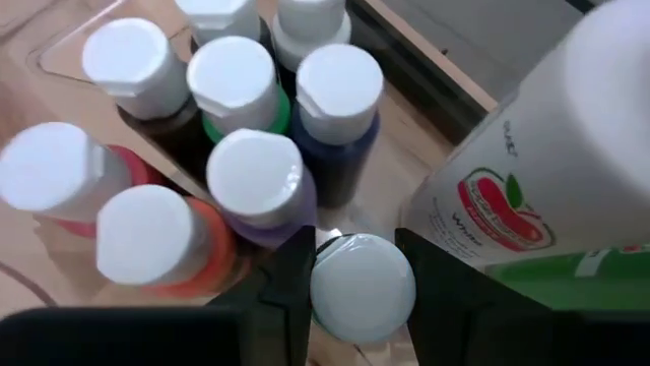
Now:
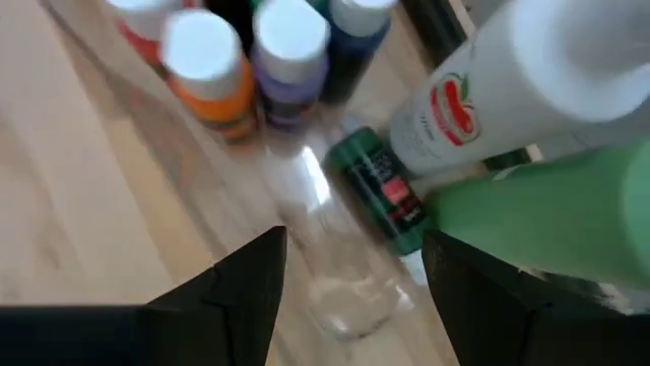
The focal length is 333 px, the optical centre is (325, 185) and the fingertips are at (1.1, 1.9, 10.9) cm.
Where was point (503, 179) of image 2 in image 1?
[593, 276]
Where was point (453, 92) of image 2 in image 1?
[495, 193]
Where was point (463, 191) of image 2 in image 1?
[533, 283]
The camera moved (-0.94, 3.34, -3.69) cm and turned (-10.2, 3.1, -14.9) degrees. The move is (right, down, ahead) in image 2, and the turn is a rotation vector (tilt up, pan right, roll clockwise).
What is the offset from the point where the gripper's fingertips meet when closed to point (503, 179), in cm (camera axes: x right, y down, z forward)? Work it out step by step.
In image 1: (593, 276)
Lens distortion: small
Without the rotation = (593, 276) rotated by (10.2, -3.1, 14.9) degrees = (531, 270)
Parallax in y = 270 - 179 = 91 px
Pixels from centre = 270 - 185 = 85 px
Depth = (focal length × move down - pixels from centre × move ahead) / parallax = (333 × 3.34 - 85 × (-3.69)) / 91 = (1112.22 - (-313.65)) / 91 = 1425.87 / 91 = 15.7 cm
Right of the camera = (x - centre x) × depth / focal length = (503 - 325) × 15.7 / 333 = 8.4 cm
Down from the camera = (y - centre y) × depth / focal length = (179 - 185) × 15.7 / 333 = -0.3 cm
Offset = (right, down, depth) - fingertips = (8.4, -0.3, 15.7) - (1.1, 1.9, 10.9) = (7.3, -2.2, 4.8) cm
Would closing now pinch that exact spot? no
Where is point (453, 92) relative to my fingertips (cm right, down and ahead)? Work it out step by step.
In image 1: (495, 193)
Lens distortion: small
Without the rotation = (495, 193) rotated by (10.2, -3.1, 14.9) degrees = (473, 175)
Parallax in y = 175 - 92 = 83 px
Pixels from centre = 175 - 185 = -10 px
Depth = (focal length × move down - pixels from centre × move ahead) / parallax = (333 × 3.34 - (-10) × (-3.69)) / 83 = (1112.22 - 36.9) / 83 = 1075.32 / 83 = 13.0 cm
Right of the camera = (x - centre x) × depth / focal length = (453 - 325) × 13.0 / 333 = 5.0 cm
Down from the camera = (y - centre y) × depth / focal length = (92 - 185) × 13.0 / 333 = -3.6 cm
Offset = (right, down, depth) - fingertips = (5.0, -3.6, 13.0) - (1.1, 1.9, 10.9) = (3.9, -5.5, 2.1) cm
Would closing now pinch that exact spot? no
